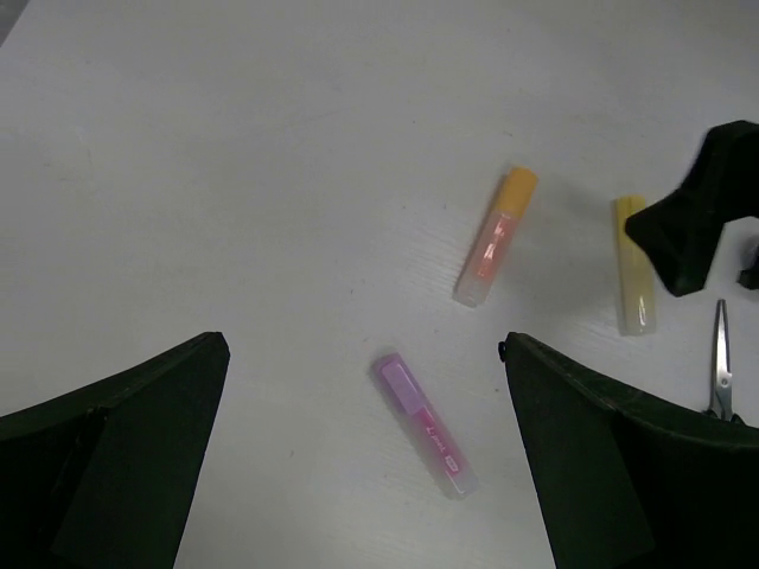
> If the robot picked up the orange highlighter at (512, 200), would it need to carry it left or right to reach the purple highlighter at (391, 370)?
Left
> To place the purple highlighter at (391, 370) at the orange highlighter at (512, 200), would a person move it down or up in the picture?
Up
> Is the measured width of the orange highlighter at (512, 200) below 5cm? Reply YES or NO.
YES
